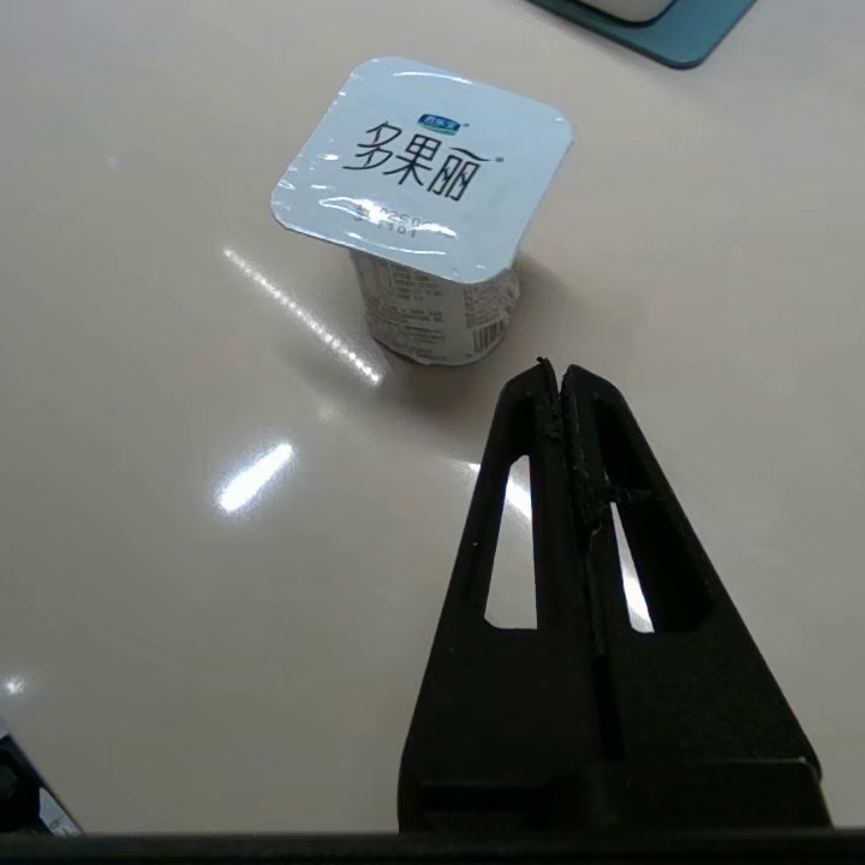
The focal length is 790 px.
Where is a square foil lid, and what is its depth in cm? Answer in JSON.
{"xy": [425, 194], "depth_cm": 20.8}
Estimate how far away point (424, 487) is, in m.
0.239
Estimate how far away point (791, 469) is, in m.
0.231
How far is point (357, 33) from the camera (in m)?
0.326
